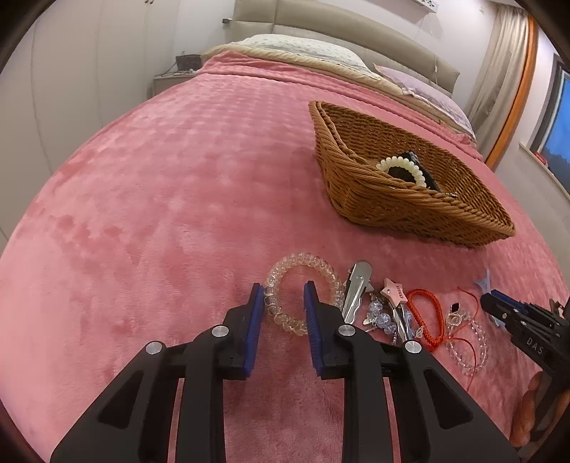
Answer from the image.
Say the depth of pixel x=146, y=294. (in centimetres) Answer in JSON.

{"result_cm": 10.7}

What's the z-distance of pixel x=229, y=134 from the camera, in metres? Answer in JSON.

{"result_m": 0.256}

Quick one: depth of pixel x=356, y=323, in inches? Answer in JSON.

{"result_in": 4.9}

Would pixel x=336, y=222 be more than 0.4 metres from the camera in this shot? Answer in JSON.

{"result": false}

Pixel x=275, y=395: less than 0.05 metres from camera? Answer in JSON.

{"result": false}

